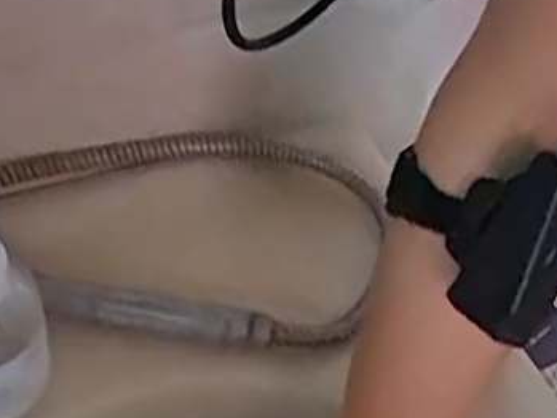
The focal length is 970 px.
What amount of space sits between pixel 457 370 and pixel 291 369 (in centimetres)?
16.1

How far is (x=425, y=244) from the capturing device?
0.403m

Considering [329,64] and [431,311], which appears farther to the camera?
[329,64]

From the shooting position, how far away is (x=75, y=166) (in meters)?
0.625

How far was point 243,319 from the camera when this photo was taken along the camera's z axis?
0.555 meters

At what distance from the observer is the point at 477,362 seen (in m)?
0.423

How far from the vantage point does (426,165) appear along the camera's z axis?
40.0 centimetres

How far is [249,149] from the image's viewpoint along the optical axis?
0.658 m

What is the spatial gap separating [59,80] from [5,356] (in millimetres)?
165

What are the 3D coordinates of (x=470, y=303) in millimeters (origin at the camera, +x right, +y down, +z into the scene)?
(74, 37, 372)

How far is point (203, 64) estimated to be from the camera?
1.989ft

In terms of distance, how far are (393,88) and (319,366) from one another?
232mm

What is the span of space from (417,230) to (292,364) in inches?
7.39

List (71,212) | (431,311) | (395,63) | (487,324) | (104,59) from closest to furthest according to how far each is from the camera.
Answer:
1. (487,324)
2. (431,311)
3. (104,59)
4. (71,212)
5. (395,63)

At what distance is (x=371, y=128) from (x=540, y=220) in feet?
1.183

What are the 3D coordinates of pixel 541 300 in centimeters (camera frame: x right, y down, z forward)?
(9.9, 3.4, 36.1)

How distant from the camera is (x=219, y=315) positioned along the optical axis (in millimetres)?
556

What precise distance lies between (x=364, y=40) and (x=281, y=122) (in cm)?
8.0

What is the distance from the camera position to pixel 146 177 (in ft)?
2.096

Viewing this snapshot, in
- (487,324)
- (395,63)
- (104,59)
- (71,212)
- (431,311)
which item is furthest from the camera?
(395,63)

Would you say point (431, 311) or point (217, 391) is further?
point (217, 391)

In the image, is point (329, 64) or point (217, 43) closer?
point (217, 43)

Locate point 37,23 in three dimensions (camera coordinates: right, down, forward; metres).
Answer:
(-0.126, -0.097, 0.509)
